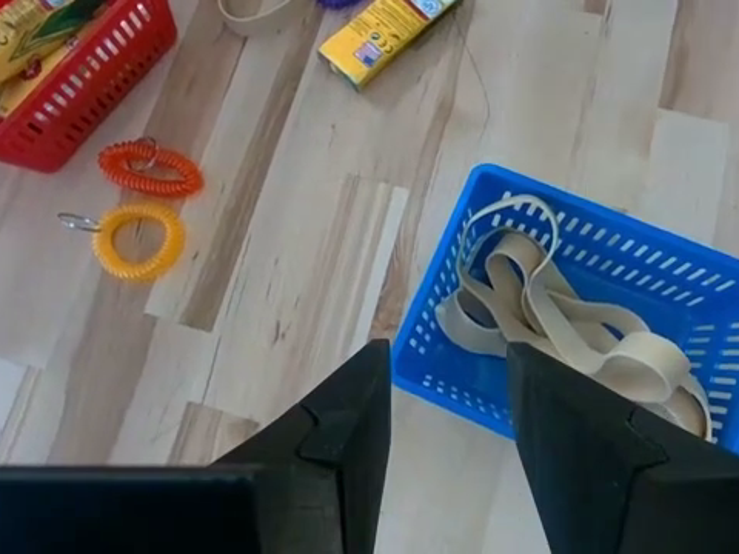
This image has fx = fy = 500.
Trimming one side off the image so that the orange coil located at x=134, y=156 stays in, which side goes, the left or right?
Right.
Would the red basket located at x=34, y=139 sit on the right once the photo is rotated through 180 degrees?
Yes.
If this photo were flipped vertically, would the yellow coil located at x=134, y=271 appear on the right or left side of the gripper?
Left.
